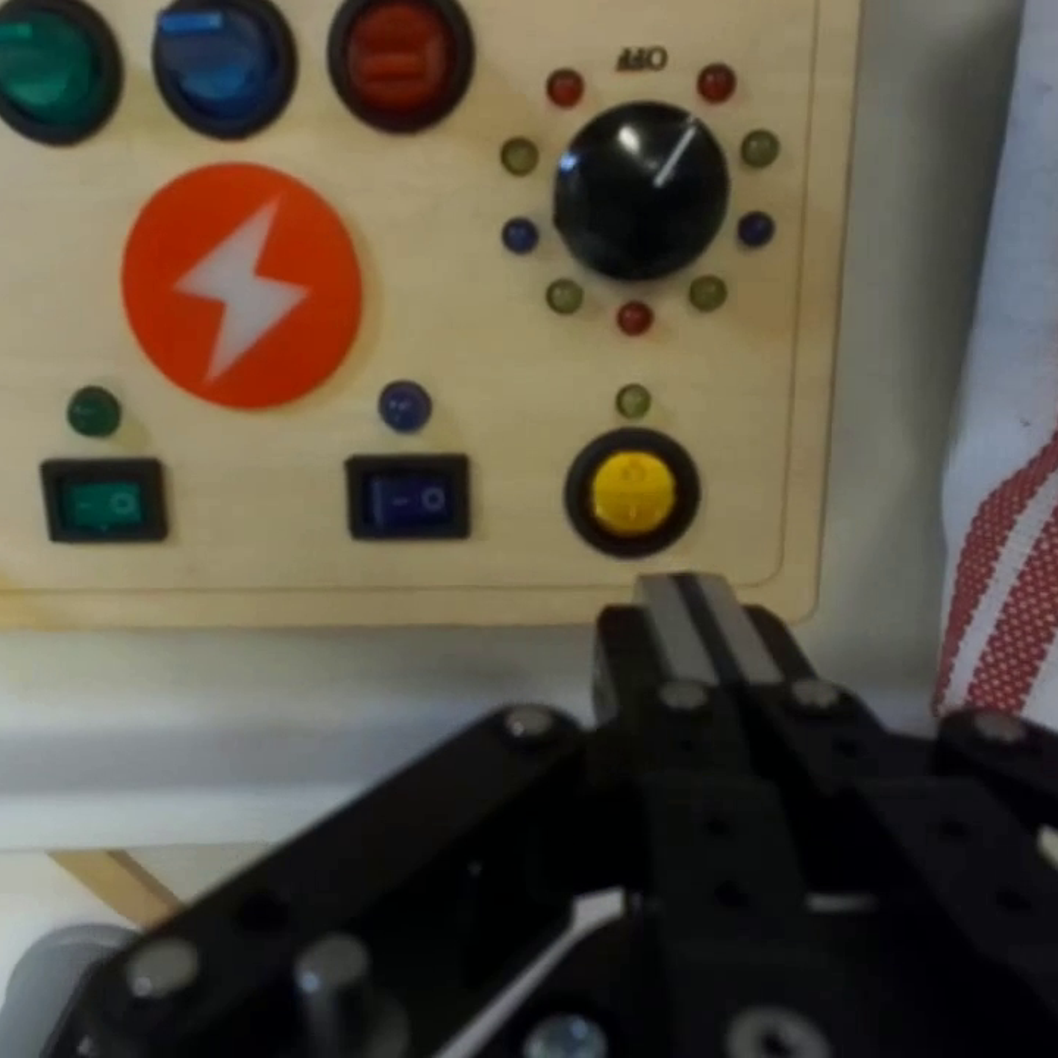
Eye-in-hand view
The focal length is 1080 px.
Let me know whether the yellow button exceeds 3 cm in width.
No.

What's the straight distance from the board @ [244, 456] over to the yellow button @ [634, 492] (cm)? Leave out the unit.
6.7

